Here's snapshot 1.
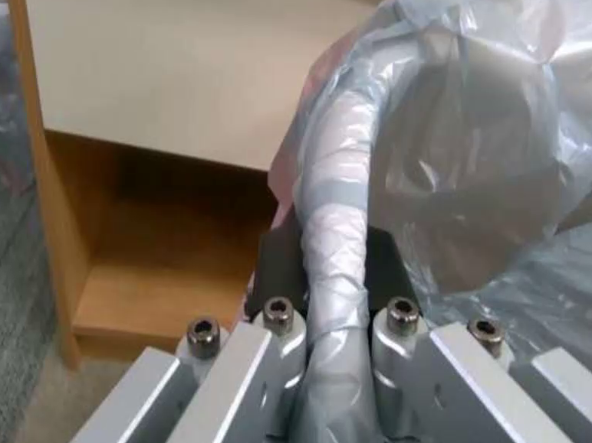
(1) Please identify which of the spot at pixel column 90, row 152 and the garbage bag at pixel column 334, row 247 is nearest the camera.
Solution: garbage bag at pixel column 334, row 247
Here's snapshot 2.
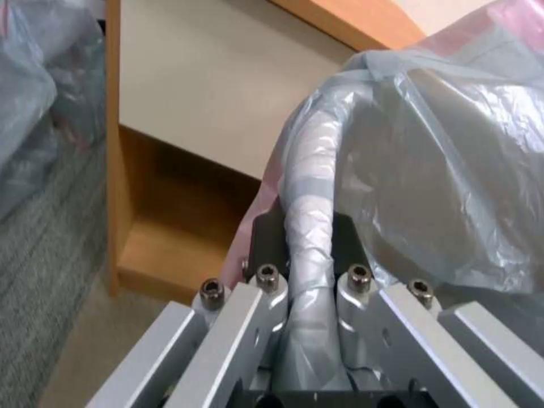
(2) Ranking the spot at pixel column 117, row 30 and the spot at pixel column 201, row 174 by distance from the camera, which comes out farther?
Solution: spot at pixel column 201, row 174
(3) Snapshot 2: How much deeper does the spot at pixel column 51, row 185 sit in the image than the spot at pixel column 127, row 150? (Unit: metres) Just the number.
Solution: 0.176
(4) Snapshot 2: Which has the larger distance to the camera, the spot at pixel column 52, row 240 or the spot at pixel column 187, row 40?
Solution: spot at pixel column 52, row 240
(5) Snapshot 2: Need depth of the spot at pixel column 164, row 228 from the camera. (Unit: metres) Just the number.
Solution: 0.499
